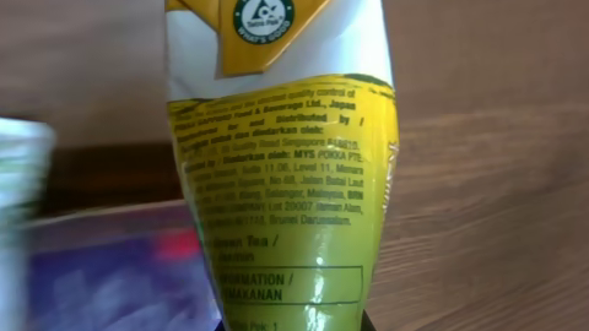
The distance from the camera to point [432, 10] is 288 millimeters.
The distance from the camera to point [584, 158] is 364 millimeters.
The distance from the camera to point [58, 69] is 216 millimeters.
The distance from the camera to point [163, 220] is 202 millimeters.
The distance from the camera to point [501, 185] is 335 millimeters.
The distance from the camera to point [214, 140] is 63 millimeters.
